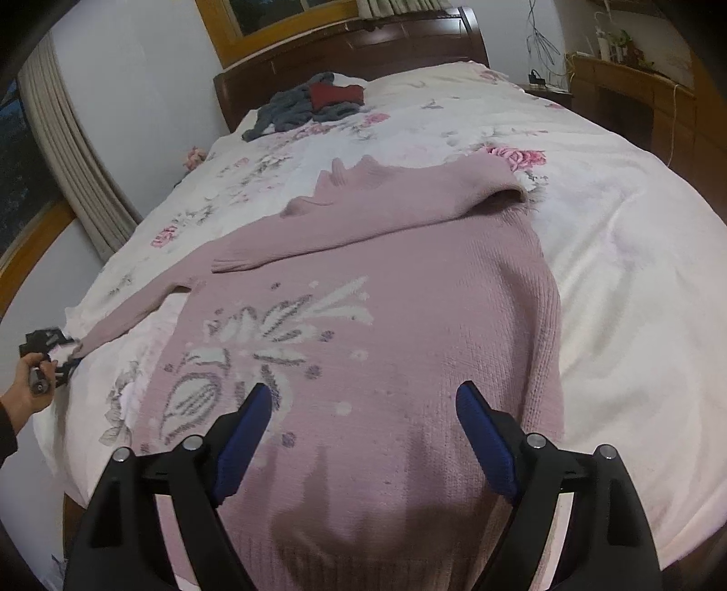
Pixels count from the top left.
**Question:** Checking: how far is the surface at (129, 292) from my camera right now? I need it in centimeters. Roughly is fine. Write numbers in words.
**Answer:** forty-four centimetres

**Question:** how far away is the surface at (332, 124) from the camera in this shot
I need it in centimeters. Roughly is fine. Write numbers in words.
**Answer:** eighty-two centimetres

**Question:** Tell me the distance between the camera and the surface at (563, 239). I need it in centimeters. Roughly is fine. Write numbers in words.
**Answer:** twenty-one centimetres

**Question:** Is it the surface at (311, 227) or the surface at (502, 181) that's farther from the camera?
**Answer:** the surface at (311, 227)

